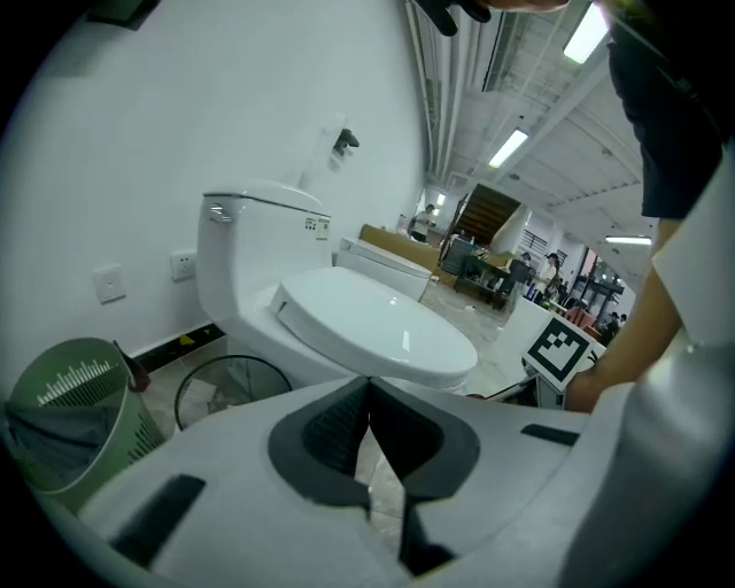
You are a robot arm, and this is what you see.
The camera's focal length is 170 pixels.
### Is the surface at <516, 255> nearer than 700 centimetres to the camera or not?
yes

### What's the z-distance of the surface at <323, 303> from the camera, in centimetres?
Its depth is about 31.2 centimetres.

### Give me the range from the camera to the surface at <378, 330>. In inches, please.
The surface at <378, 330> sits about 11.8 inches away.

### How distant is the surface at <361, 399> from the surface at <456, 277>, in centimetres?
About 411.1 centimetres apart.

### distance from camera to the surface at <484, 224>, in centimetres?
383.3 centimetres.

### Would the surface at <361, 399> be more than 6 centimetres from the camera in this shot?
yes

